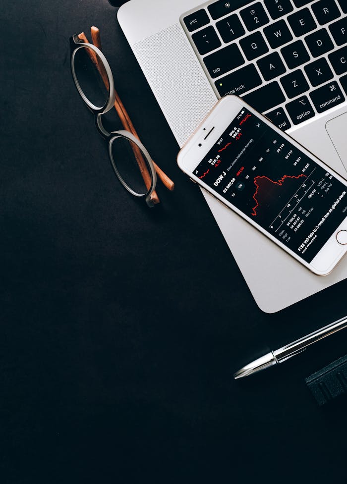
How long do you think the eyeglass lens near [90, 76] is?
=> 47 millimeters.
Please report the distance between the lens and the eyeglasses near [103, 103].
=> 468 millimeters.
What's the overall length of the keyboard key near [239, 81]?
=> 29 millimeters.
How long is the eyeglass frame near [104, 111]?
=> 132 millimeters.
Actual length of the eyeglasses near [103, 103], please.
=> 136 millimeters.
Please estimate how far the eyeglass frame near [104, 111] lies from the keyboard key near [239, 81].
=> 100 millimeters.
